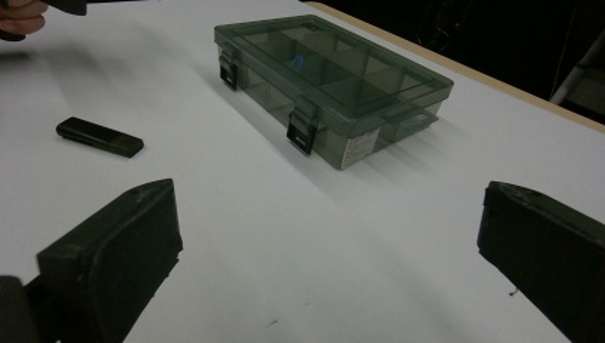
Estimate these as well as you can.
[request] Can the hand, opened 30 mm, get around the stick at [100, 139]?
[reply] yes
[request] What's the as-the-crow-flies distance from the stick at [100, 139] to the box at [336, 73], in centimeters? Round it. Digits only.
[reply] 20
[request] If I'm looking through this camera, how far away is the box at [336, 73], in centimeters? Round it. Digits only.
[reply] 29
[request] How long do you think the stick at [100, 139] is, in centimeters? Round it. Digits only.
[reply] 6
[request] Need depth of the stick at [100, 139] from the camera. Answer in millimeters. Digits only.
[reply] 222
